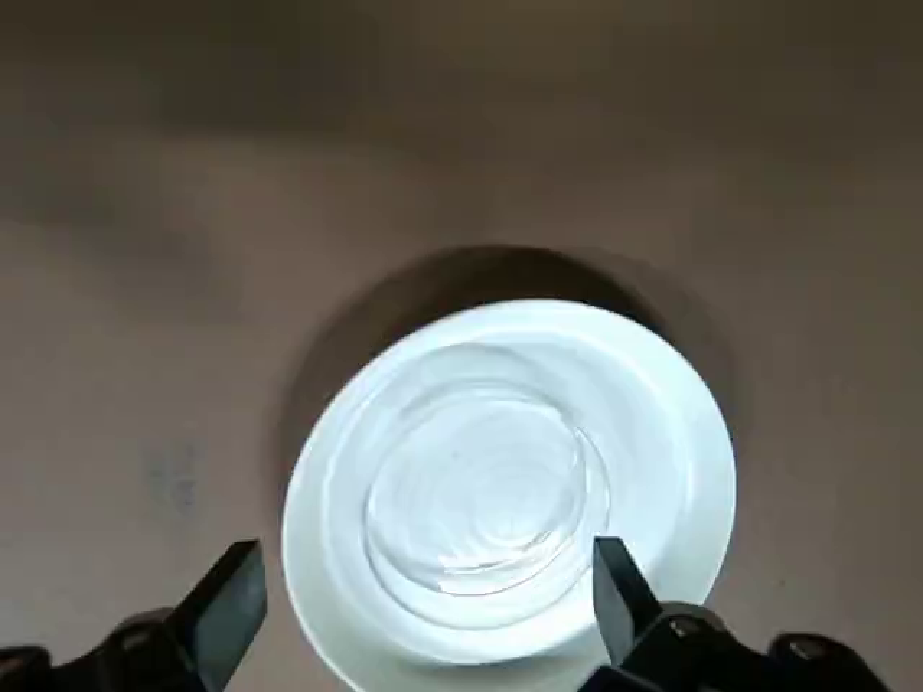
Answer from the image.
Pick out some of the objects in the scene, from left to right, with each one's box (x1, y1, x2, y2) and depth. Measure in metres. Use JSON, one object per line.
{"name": "white plate", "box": [283, 300, 734, 691], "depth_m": 0.238}
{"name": "clear glass bowl", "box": [353, 345, 609, 629], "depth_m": 0.232}

